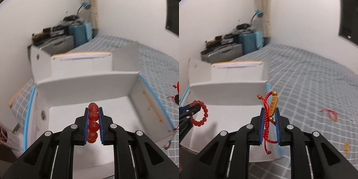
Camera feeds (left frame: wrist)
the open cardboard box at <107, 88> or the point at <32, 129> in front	The point at <32, 129>.
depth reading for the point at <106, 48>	78.5 cm.
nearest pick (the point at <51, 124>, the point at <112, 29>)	The point at <51, 124>.
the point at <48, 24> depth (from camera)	64.5 cm.
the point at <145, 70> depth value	52.9 cm.
